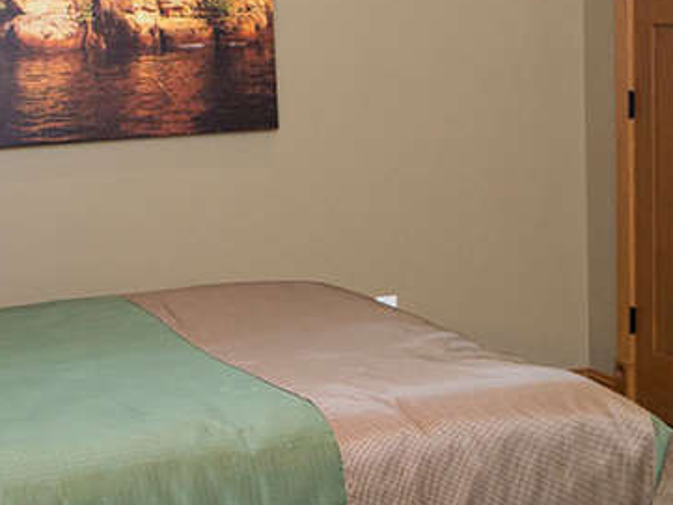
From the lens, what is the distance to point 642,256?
5266 millimetres

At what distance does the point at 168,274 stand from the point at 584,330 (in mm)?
1564

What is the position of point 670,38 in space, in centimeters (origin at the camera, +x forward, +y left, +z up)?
(499, -108, 70)

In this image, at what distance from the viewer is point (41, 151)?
4.86 meters

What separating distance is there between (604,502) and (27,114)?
242cm

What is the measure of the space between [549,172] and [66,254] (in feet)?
5.62

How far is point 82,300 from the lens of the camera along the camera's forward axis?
13.9 ft

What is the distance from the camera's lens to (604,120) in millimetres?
5385

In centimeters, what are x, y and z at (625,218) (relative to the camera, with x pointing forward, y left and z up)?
(531, -100, 12)

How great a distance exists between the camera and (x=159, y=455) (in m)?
2.85

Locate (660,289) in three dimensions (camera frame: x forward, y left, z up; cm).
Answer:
(518, -109, -12)

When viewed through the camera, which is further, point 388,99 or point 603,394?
point 388,99

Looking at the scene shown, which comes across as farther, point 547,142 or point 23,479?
point 547,142

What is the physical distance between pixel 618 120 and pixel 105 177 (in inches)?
68.0

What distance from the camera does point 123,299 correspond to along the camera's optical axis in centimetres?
425

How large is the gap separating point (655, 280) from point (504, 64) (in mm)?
919

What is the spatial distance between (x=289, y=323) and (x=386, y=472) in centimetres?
95

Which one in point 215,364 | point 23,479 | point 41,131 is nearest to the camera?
point 23,479

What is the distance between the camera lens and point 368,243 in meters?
5.29

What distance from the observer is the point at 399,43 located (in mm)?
5258

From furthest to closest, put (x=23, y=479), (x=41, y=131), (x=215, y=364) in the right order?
(x=41, y=131) → (x=215, y=364) → (x=23, y=479)

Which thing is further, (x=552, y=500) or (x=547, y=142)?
(x=547, y=142)

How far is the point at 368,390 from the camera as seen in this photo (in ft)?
10.4
